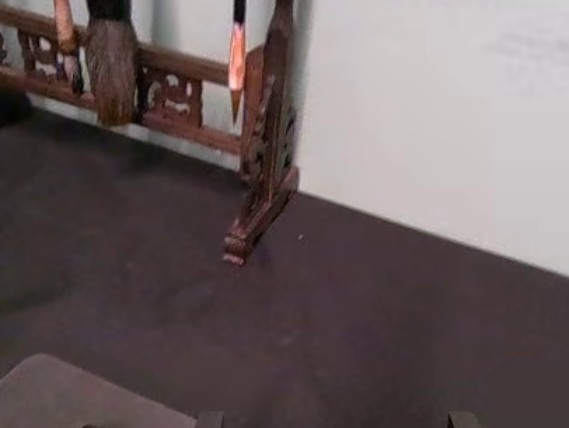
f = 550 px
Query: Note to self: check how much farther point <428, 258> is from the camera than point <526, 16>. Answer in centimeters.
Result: Around 6.7 cm.
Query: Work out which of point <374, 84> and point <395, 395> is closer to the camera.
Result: Point <395, 395>.
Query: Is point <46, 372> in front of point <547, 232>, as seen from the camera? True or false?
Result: True.
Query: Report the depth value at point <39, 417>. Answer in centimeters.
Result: Around 25.5 cm.
